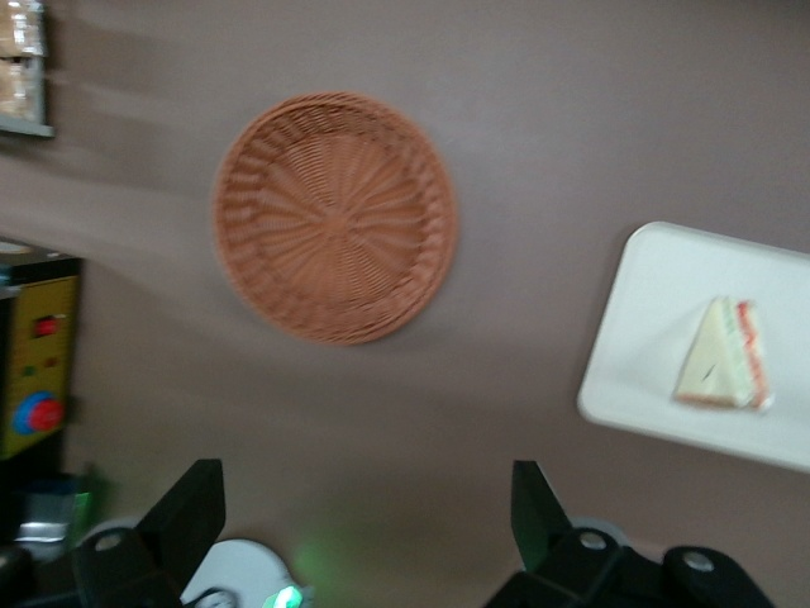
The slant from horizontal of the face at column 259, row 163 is 49°.
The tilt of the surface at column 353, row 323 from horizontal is 47°.
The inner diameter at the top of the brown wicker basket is 26.9 cm.
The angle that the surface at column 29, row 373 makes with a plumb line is 2°.
